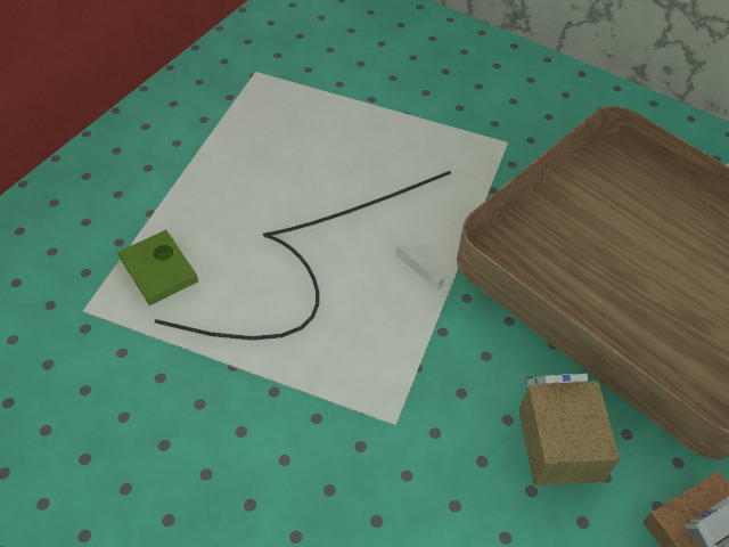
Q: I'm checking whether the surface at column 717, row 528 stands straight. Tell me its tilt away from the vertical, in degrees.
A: 68
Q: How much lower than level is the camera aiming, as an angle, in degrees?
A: 54
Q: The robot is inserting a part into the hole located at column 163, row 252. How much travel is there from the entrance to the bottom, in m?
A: 0.011
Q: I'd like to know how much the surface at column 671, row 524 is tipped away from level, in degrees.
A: 0
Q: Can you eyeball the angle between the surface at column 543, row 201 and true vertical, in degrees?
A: 90
